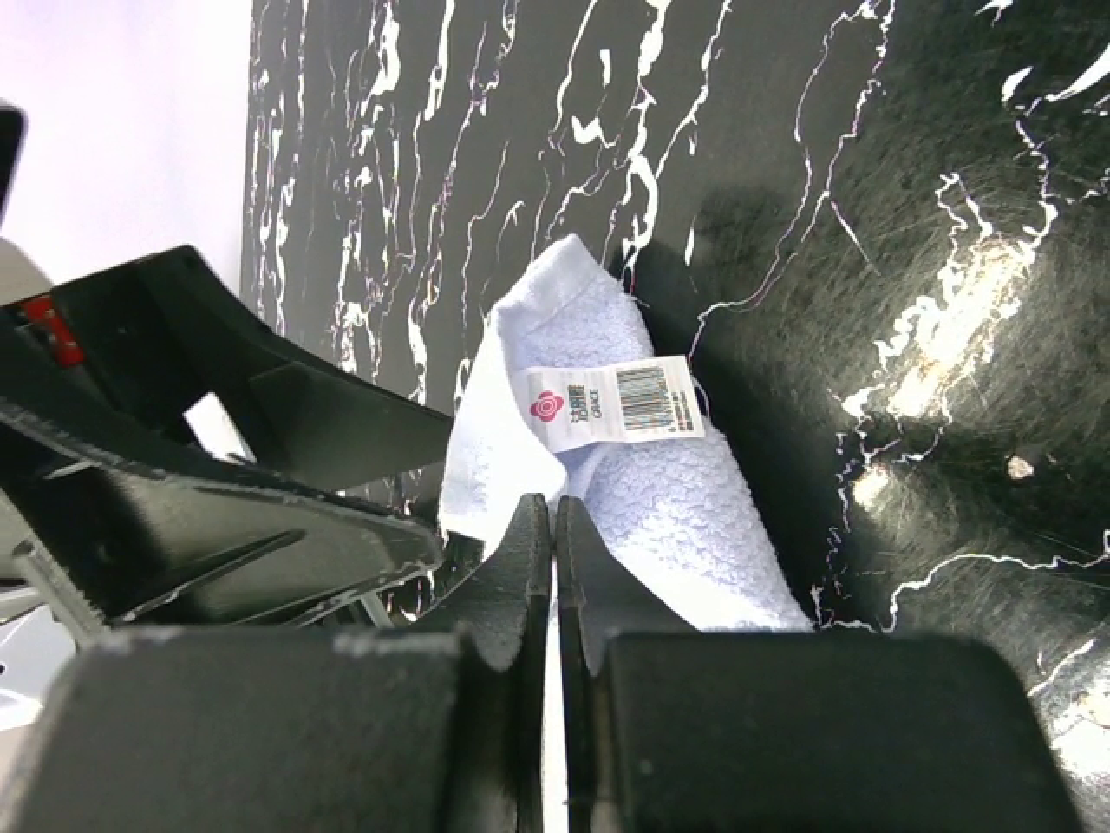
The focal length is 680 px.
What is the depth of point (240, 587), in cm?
17.7
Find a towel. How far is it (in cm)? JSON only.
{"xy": [668, 502], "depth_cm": 17.4}
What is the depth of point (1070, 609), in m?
0.133
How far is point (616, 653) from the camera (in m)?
0.035
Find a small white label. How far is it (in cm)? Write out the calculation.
Location: (633, 400)
Edges: (523, 412), (694, 395)
Apparent size = √((694 − 523)² + (412 − 395)²) = 172 px
Actual size ≈ 4.7 cm
Distance from the camera = focal length × actual size ÷ apparent size = 680 × 4.7 ÷ 172 = 18.6 cm
